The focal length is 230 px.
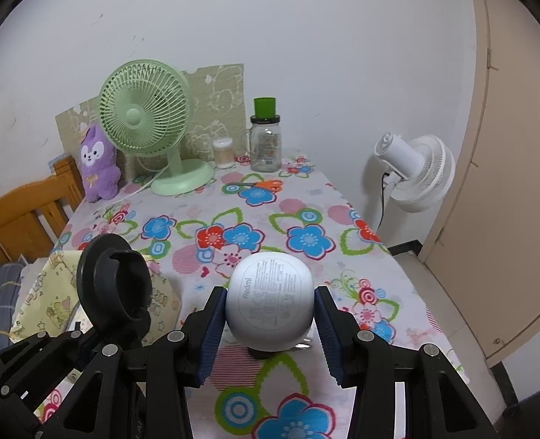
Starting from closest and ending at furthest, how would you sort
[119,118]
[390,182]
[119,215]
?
[119,118]
[119,215]
[390,182]

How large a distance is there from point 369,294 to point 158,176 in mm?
546

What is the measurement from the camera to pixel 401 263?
122.4 cm

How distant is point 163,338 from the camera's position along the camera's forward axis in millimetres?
70

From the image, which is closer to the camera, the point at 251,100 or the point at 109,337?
the point at 109,337

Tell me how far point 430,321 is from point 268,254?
27.8cm

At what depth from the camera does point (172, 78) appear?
1.068 ft

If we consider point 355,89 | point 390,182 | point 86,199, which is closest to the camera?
point 86,199

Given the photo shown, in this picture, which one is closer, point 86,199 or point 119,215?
point 119,215

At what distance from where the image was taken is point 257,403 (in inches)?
6.96

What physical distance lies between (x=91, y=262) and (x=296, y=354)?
224mm

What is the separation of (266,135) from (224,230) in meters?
0.258

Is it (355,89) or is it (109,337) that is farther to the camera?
(355,89)

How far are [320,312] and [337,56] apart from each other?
71.4 cm

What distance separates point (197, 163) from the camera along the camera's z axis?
583 mm

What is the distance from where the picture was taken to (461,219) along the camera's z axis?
0.882 metres

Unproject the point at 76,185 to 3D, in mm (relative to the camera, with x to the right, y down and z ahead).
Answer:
(-602, -118, 515)

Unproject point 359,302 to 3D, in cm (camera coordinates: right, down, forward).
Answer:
(11.9, 10.9, 27.3)

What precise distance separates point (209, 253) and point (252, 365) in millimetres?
189

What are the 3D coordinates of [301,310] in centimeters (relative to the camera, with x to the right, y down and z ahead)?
(1.4, 4.2, 9.9)

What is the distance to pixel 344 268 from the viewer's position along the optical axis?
0.320 m

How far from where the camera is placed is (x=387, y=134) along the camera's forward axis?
0.623 m

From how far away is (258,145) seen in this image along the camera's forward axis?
0.530 meters
